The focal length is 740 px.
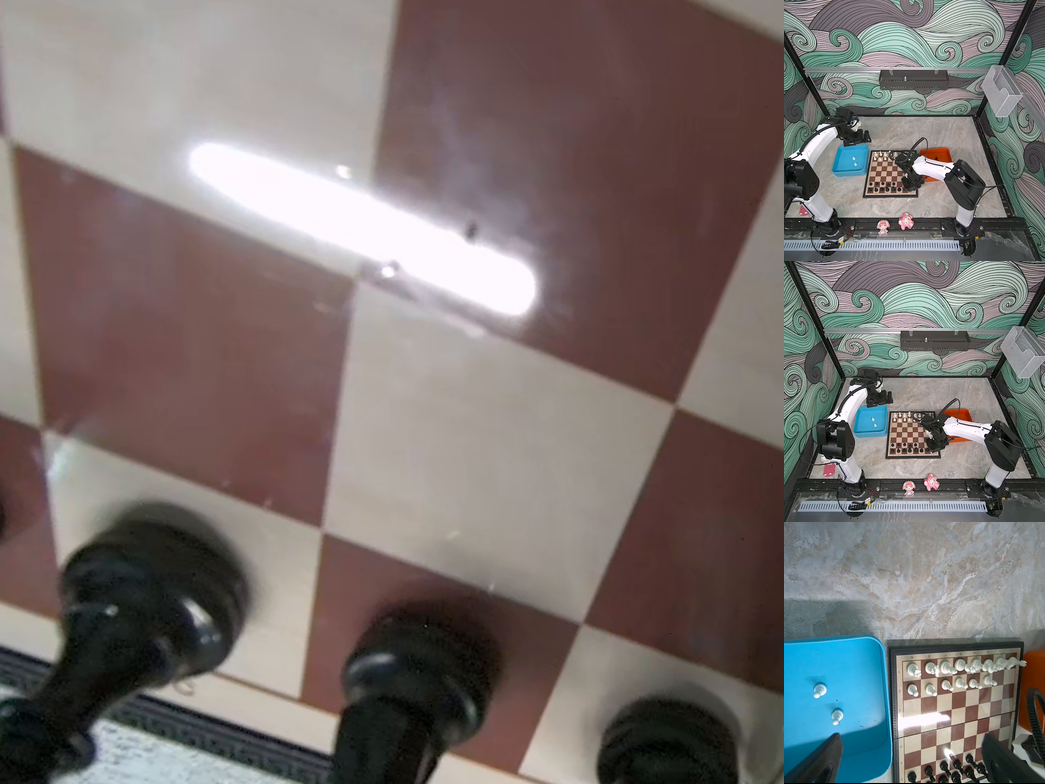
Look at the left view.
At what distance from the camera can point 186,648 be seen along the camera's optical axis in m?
0.095

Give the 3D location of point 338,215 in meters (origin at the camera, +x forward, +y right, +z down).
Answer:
(0.070, -0.004, -0.014)

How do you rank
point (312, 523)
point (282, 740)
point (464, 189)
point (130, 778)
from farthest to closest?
point (130, 778) → point (282, 740) → point (312, 523) → point (464, 189)

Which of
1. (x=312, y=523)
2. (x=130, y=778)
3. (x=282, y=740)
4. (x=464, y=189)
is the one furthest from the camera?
(x=130, y=778)

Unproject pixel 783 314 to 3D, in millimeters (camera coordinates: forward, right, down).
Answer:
(57, 33, -6)

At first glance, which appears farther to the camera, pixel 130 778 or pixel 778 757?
pixel 130 778

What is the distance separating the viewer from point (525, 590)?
0.276 ft

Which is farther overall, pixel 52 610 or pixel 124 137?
pixel 52 610

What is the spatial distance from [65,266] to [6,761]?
0.141 ft

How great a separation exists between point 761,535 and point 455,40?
0.051 metres

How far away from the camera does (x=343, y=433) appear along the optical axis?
0.271ft

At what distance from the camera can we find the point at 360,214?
6.9cm

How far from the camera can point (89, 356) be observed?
0.090 m

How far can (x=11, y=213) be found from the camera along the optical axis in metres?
0.084

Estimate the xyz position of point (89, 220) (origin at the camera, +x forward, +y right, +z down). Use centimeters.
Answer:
(8.1, -2.5, -1.4)

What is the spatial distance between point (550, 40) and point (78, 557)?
0.244 ft

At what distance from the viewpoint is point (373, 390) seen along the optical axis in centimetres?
7.8

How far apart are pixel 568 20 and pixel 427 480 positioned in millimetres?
45

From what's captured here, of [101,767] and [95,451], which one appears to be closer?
[95,451]

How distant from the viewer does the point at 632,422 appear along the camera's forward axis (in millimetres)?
68

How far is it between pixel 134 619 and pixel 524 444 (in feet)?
0.153

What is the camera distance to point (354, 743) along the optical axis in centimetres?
8.3

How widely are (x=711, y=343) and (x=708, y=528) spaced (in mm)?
20
